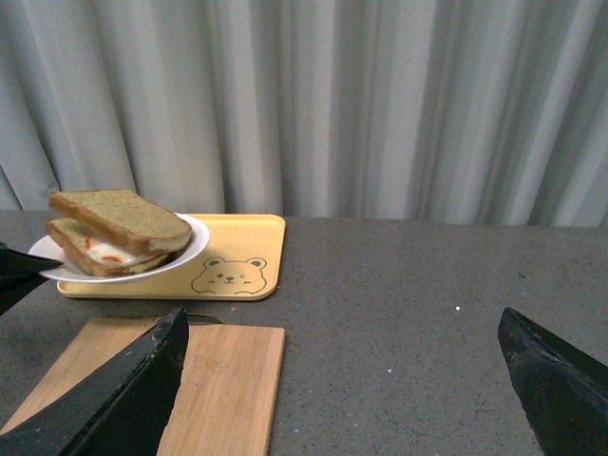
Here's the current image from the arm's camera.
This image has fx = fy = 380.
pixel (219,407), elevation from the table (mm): 21
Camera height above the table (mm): 336
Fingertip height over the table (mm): 266
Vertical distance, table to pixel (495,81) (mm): 244
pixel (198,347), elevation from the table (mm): 17
